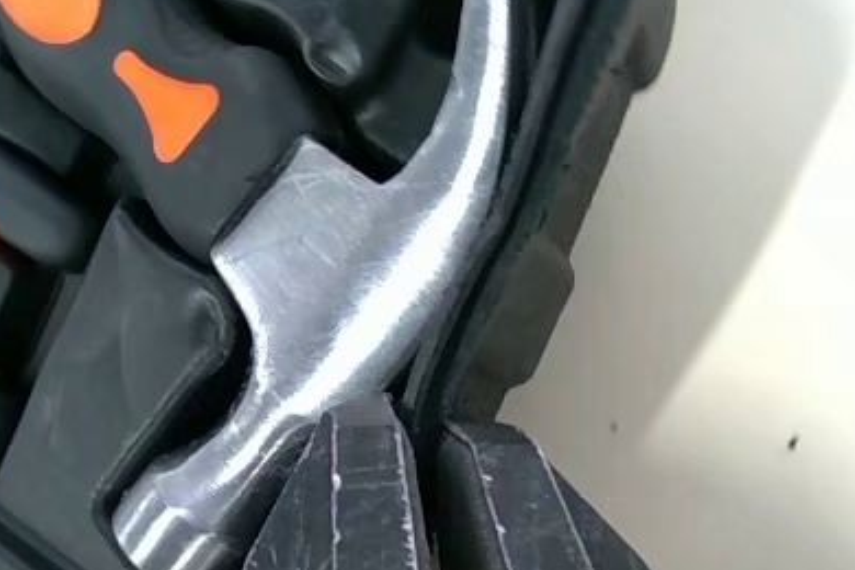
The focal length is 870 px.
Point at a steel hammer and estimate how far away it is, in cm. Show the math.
Location: (321, 301)
Edge pixels: (132, 561), (514, 28)
Apparent span = √((514 − 132)² + (561 − 28)²) = 656 px
True span ≈ 8.5 cm
Distance from the camera = focal length × true span / apparent span = 870 × 8.5 / 656 = 11.3 cm
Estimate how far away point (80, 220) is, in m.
0.15
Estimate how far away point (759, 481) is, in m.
0.12
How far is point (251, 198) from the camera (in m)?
0.12
